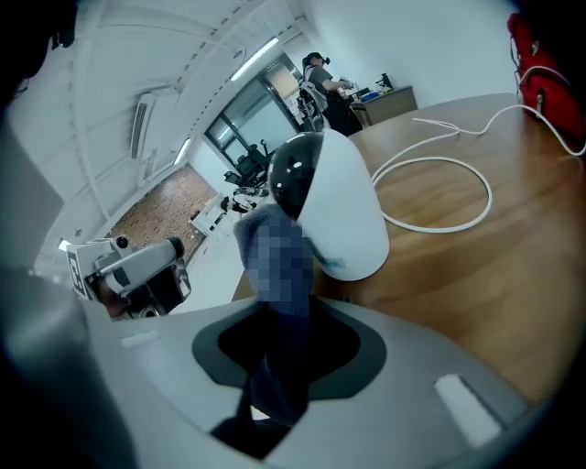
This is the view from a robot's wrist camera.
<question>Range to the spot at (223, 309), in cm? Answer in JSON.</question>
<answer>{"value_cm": 7.0}</answer>
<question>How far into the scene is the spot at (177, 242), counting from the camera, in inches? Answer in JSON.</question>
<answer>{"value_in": 4.5}</answer>
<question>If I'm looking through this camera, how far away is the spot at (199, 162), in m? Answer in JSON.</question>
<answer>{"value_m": 4.127}</answer>
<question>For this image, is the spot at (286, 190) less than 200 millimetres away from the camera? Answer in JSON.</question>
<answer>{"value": true}</answer>
